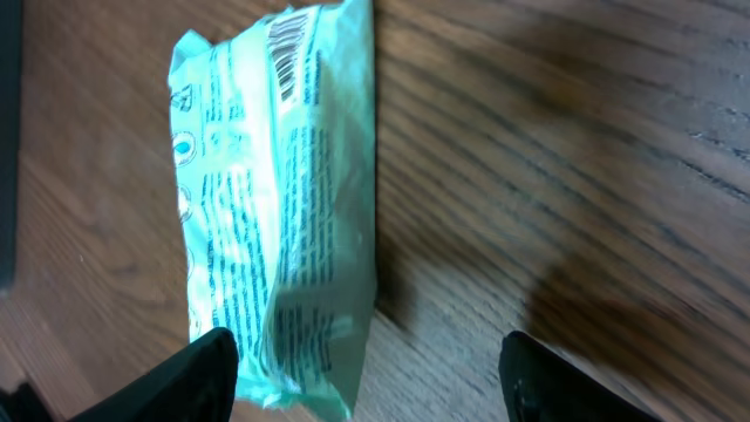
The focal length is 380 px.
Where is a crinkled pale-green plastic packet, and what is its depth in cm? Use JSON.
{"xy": [272, 88], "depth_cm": 10.3}
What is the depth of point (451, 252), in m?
0.111
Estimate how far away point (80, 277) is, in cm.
23.5
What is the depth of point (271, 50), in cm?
10.4
